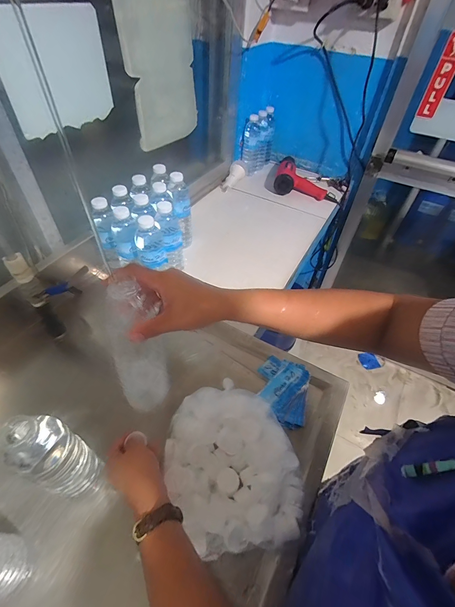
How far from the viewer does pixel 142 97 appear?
2.127 feet

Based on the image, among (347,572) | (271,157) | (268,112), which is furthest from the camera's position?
(271,157)

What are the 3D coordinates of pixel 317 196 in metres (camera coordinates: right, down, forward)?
(0.319, -0.379, 1.028)

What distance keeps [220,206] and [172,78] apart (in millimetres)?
415

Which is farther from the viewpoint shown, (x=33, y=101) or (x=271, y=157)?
(x=271, y=157)

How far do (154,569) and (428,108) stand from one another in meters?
1.187

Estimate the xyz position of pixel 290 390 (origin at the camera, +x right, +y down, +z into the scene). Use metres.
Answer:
(0.112, 0.154, 0.527)

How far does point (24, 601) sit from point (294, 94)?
1344 millimetres

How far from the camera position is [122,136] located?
2.865 feet

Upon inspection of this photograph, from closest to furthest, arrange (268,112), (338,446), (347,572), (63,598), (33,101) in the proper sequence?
(347,572)
(63,598)
(33,101)
(268,112)
(338,446)

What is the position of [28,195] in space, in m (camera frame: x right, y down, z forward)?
(-0.357, -0.194, 0.526)

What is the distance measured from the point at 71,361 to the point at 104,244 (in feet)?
0.876

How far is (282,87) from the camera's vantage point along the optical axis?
99.5 cm

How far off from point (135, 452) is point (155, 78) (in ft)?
2.439

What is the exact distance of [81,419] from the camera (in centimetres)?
64.2

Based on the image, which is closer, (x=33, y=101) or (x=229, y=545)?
(x=229, y=545)

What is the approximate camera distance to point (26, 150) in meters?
0.494

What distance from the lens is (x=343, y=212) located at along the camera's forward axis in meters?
1.050

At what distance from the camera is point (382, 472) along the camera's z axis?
0.257 metres

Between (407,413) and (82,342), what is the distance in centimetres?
149.2

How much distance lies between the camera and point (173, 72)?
0.681 metres

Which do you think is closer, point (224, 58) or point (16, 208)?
point (16, 208)

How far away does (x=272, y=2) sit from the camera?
79.6 cm
